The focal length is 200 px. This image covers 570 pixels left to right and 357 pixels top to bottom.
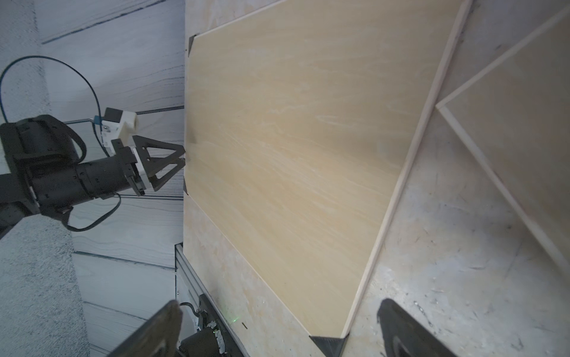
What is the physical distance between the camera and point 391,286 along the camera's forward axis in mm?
153

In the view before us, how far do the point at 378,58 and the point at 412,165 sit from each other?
0.261 feet

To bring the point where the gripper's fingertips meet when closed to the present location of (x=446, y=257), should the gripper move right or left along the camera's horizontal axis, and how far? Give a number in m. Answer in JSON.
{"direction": "right", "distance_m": 0.104}

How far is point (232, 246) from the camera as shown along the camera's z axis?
0.348 meters

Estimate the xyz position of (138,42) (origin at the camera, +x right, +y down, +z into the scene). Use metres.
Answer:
(-0.314, -0.297, 0.438)

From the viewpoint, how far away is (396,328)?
7.8cm

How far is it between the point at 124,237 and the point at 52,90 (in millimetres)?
395

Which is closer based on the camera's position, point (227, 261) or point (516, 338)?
point (516, 338)

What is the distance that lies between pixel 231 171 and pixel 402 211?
0.252m

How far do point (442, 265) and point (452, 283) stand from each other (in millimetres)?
10

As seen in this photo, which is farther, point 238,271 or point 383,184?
point 238,271

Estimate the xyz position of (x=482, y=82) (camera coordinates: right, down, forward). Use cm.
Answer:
(11.0, -5.4, 10.9)

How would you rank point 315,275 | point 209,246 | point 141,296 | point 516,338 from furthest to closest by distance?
point 141,296
point 209,246
point 315,275
point 516,338

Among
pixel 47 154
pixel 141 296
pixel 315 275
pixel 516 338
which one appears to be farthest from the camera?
pixel 141 296

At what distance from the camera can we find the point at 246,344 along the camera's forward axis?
0.336 meters

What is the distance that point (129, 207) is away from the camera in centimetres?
55.2

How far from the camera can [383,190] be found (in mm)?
152

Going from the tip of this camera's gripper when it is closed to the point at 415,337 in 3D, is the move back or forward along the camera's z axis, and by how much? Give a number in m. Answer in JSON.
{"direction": "back", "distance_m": 0.027}

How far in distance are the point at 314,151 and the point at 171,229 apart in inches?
21.56

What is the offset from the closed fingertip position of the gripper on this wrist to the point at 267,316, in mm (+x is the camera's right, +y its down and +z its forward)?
(-21, 119, 188)

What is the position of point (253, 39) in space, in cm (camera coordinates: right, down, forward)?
(-3.7, -18.4, 26.5)

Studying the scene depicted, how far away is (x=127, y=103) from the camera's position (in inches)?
18.21

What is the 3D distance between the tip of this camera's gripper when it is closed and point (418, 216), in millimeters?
106

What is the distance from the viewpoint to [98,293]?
0.619m

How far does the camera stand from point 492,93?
0.107 meters

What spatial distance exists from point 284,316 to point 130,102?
1.749 feet

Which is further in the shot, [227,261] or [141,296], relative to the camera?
[141,296]
